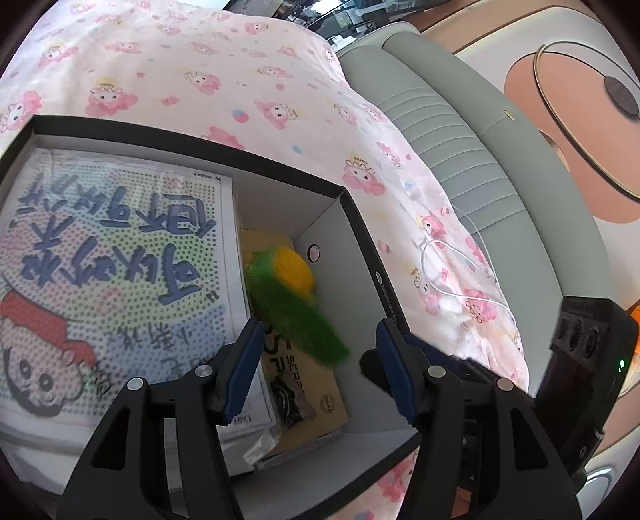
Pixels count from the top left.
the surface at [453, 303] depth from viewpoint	41 cm
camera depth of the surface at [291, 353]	20 cm
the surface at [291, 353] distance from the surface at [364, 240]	12 cm
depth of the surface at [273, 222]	25 cm
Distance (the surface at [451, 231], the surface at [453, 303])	17 cm
